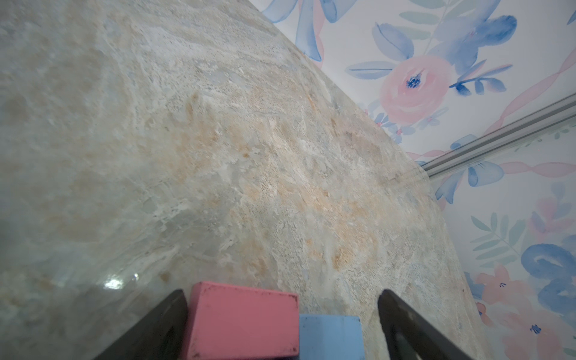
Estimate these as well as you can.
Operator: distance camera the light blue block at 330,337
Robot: 12.9 cm
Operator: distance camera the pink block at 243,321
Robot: 10.2 cm
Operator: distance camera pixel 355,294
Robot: 18.0 cm
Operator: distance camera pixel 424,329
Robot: 6.7 cm
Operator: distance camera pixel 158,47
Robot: 15.3 cm
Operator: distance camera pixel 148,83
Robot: 13.6 cm
